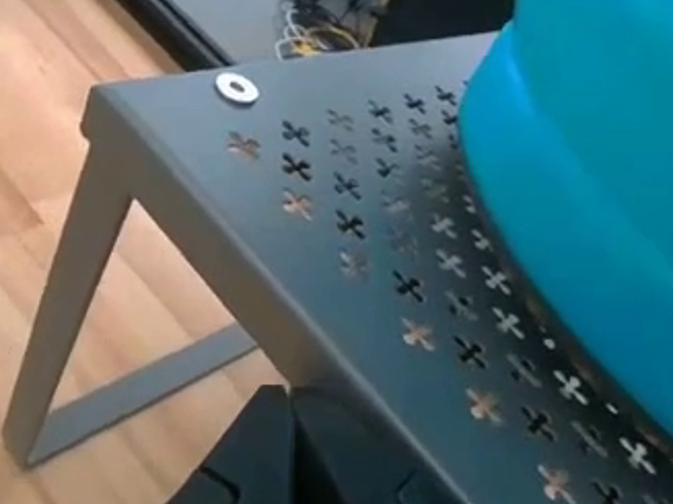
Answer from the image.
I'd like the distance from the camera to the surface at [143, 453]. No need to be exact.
The depth is 24 centimeters.
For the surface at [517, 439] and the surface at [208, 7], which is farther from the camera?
My answer is the surface at [208, 7].
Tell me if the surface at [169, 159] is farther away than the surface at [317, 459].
Yes.
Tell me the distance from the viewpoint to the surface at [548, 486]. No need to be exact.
Looks like 11 centimeters.
